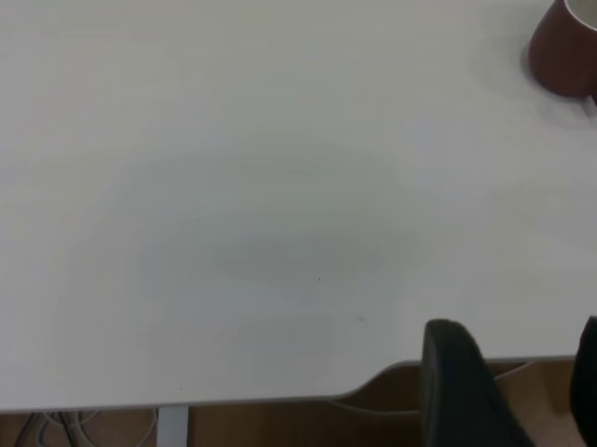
I'd like the distance from the camera to the spot at pixel (479, 150). I need it in millimetres. Roughly is fine. Answer: around 558 mm
Length of the straight line joining the spot at pixel (524, 97) and the spot at pixel (442, 31) in millimetres? Roughly is fine. Answer: around 114 mm
Please report the distance between the lens and the spot at pixel (100, 163). I need it in millimetres. Roughly is fine. Answer: around 538 mm
please estimate depth for the spot at pixel (410, 106)
I need it in millimetres. Roughly is fine. Answer: around 577 mm
Tell me the distance from the viewpoint to the spot at pixel (178, 108). I need it in millimetres. Roughly is fine. Answer: around 566 mm
How far does the spot at pixel (442, 31) lie from the point of view of this shot in millimetres? Roughly is fine. Answer: around 618 mm
What is the depth value of the spot at pixel (524, 97) in millimetres? Roughly is fine. Answer: around 586 mm
